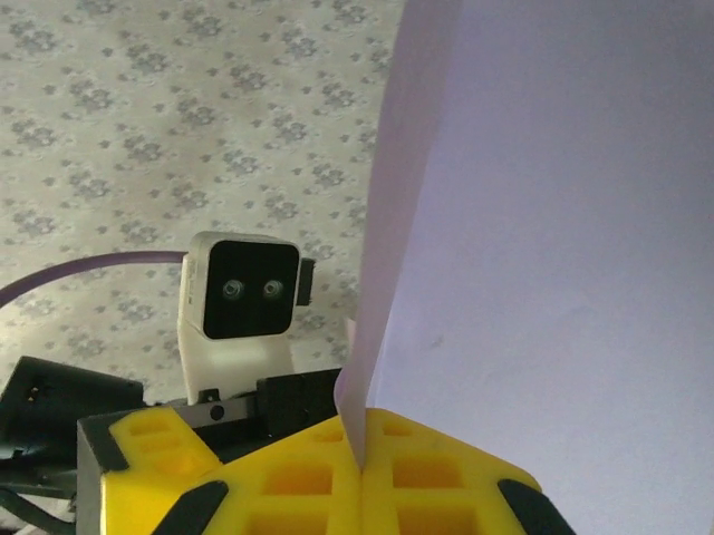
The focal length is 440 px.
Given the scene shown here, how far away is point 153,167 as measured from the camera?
0.58 metres

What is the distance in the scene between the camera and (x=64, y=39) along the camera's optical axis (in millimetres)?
531

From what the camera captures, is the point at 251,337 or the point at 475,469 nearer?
the point at 475,469

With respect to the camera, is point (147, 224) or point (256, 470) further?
point (147, 224)

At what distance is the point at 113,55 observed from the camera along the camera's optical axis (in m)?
0.55

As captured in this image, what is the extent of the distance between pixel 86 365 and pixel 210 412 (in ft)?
1.73

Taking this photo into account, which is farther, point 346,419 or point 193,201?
point 193,201

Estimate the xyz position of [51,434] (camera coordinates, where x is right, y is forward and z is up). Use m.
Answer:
(-0.136, 0.191, -0.074)

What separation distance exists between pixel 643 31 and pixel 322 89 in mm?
436

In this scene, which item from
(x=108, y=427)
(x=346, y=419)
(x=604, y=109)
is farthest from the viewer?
(x=604, y=109)

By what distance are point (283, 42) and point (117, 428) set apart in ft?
1.93

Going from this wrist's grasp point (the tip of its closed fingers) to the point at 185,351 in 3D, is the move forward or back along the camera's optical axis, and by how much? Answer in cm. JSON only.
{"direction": "forward", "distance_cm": 9.3}

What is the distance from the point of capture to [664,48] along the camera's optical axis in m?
0.25

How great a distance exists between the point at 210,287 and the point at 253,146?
1.565ft

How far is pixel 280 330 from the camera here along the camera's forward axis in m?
0.20

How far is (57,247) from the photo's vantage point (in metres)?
0.56

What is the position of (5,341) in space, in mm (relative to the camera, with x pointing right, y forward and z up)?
(-457, 557, -95)

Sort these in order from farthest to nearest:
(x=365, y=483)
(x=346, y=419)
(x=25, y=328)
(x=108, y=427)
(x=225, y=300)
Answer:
(x=25, y=328) → (x=225, y=300) → (x=108, y=427) → (x=346, y=419) → (x=365, y=483)

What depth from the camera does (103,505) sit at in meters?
0.10

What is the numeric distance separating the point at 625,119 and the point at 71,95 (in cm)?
59.8

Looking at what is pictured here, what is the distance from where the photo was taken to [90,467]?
0.11 metres

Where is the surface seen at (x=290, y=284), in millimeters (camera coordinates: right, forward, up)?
(-30, 196, -8)

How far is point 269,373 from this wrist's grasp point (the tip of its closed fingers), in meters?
0.12

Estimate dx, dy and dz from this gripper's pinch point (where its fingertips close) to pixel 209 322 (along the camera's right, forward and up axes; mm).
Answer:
(-62, 85, 13)

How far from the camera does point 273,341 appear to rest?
201mm

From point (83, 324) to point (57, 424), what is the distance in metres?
0.46

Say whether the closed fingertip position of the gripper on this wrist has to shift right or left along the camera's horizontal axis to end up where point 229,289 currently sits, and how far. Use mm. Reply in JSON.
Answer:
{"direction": "left", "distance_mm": 55}
